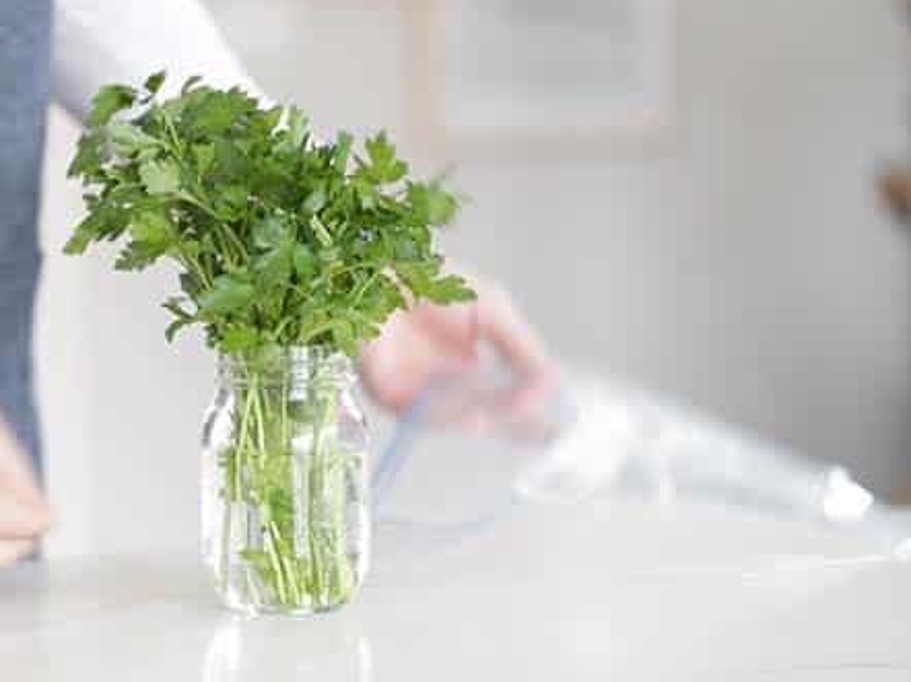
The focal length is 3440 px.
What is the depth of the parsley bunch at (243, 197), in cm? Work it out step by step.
Edges: (71, 176), (471, 289)
Physical size ≈ 19.2 cm
Size in the image = sqrt((471 - 71)^2 + (289 - 176)^2) = 416 px
Distance = focal length * physical size / size in the image = 3440 * 19.2 / 416 = 158.8 cm
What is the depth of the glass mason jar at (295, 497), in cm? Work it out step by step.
Edges: (285, 347), (285, 613)
Physical size ≈ 12.6 cm
Size in the image = 613 - 347 = 266 px
Distance = focal length * physical size / size in the image = 3440 * 12.6 / 266 = 162.9 cm
